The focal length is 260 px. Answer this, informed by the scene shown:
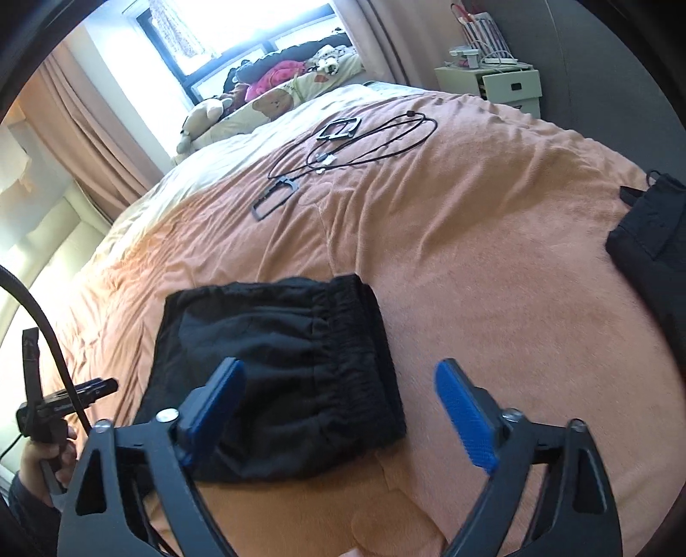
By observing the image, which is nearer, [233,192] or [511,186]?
[511,186]

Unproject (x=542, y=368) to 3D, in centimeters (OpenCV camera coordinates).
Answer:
(13.5, 5.2, 13.3)

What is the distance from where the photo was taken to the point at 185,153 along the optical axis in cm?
103.4

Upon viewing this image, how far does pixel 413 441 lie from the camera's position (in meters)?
0.154

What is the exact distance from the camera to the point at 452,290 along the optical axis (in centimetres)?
20.2

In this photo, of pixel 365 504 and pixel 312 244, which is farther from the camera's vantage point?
pixel 312 244

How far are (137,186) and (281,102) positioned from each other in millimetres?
843

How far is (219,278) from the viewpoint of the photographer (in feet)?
1.185

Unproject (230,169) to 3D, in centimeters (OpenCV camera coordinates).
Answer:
(-33.2, -36.8, 71.6)

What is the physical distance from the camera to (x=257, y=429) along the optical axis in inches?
7.34

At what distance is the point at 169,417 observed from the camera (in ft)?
0.210

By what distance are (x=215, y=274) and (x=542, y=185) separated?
44.6 centimetres

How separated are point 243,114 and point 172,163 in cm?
43.6

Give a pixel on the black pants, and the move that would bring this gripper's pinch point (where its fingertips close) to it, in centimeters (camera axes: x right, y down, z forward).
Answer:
(279, 364), offset (-5.0, 2.6, 8.6)

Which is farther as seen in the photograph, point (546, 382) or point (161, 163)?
point (161, 163)

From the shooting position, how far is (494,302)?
179 millimetres

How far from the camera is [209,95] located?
1388mm

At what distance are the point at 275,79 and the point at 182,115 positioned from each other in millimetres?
725
